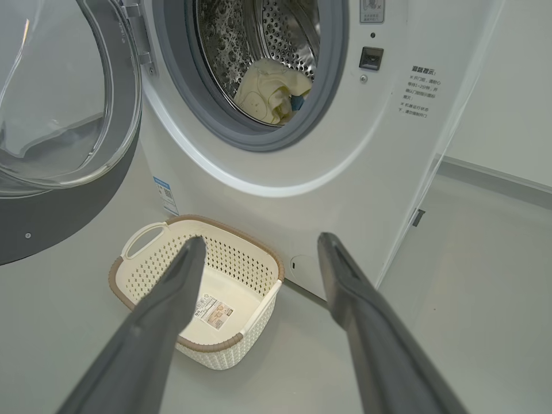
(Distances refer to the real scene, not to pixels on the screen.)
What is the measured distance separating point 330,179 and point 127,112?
0.38m

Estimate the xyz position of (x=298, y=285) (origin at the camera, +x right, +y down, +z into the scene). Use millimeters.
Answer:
(49, 170, 620)

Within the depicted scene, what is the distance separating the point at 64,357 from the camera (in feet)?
1.69

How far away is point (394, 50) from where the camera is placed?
11.42 inches

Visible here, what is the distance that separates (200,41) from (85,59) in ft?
0.65

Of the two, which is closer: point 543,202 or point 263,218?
point 263,218

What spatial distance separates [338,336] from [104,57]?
0.65 metres

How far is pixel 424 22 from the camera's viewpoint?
25.4cm

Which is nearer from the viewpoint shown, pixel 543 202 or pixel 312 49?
pixel 312 49

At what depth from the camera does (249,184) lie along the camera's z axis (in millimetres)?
546

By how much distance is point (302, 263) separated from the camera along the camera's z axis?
22.34 inches

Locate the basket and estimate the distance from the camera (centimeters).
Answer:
(234, 236), 58.5 centimeters

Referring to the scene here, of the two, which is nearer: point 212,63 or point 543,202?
point 212,63

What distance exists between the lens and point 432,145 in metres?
0.31

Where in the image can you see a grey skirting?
(526, 190)

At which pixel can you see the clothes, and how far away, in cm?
[271, 89], 58.1 cm

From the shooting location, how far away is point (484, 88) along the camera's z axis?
2.604 feet

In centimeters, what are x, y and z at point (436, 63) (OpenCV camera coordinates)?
(14.7, -13.2, 26.6)

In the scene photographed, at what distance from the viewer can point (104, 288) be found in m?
0.63

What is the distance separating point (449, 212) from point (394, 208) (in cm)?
60.0
